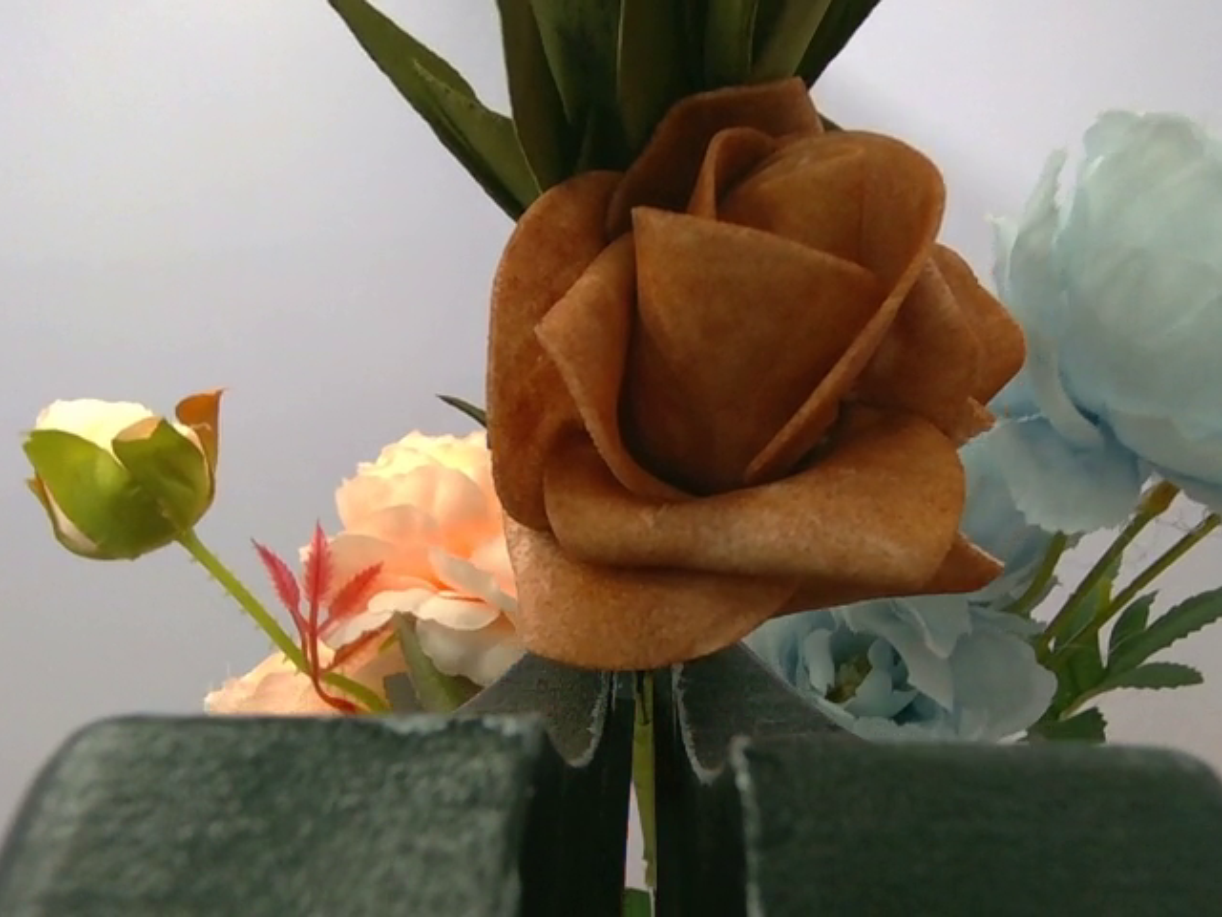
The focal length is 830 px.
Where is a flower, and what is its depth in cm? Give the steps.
Location: (758, 352)
Endpoints: (706, 94), (792, 610)
Apparent size = √((792 - 706)² + (610 - 94)²) = 523 px
Real size ≈ 5.0 cm
Depth = focal length × real size / apparent size = 830 × 5.0 / 523 = 7.9 cm
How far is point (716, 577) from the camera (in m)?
0.08
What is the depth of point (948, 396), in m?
0.08
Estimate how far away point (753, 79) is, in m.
0.09
